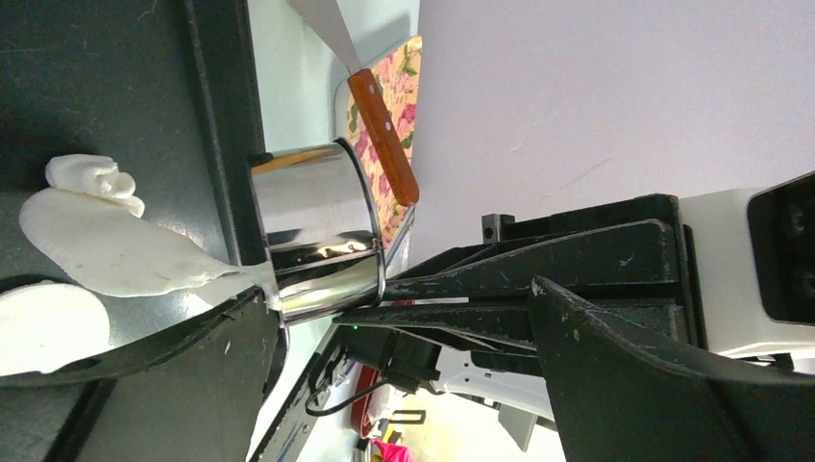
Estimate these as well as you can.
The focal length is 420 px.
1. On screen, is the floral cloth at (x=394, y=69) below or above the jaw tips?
above
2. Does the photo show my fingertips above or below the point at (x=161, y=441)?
above
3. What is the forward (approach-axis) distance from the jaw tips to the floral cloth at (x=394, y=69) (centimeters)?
38.7 cm
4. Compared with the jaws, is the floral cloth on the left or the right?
left
